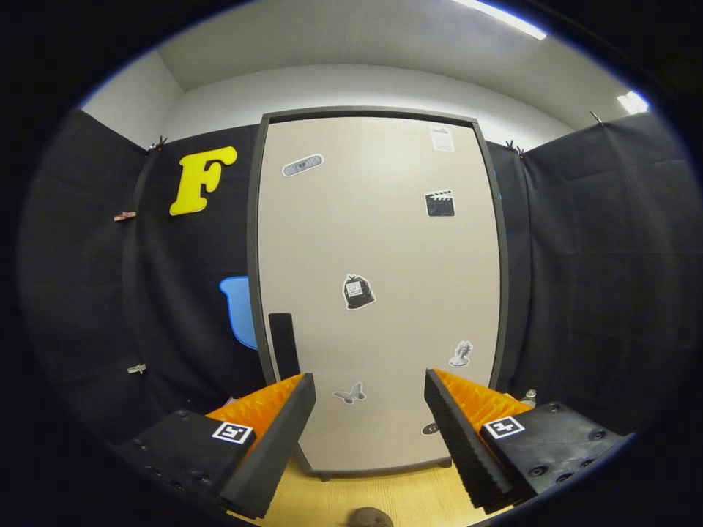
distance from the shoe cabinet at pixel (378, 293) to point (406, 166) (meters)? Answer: 0.215 m.
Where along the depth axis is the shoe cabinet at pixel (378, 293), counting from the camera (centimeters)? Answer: 31.5 cm.
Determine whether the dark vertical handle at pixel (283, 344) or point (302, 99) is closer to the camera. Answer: The dark vertical handle at pixel (283, 344).
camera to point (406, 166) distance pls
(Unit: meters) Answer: 0.322 m.
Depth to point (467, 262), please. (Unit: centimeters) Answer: 31.6 cm.
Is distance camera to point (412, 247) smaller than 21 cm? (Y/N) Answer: N.
